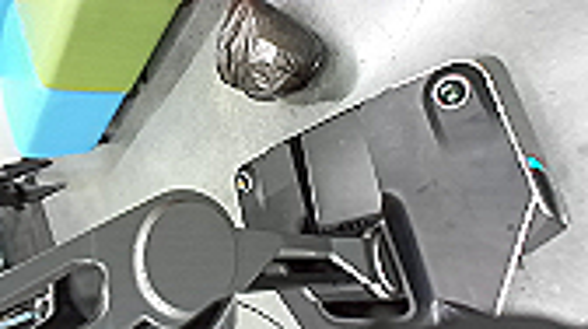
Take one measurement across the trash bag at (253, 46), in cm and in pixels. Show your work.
Physical size ~ 29.2 cm
Endpoints: (222, 26), (307, 82)
Apparent size = sqrt((307 - 222)**2 + (82 - 26)**2) = 102 px
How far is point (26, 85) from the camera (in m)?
1.33
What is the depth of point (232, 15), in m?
0.88
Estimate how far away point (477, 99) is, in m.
0.49
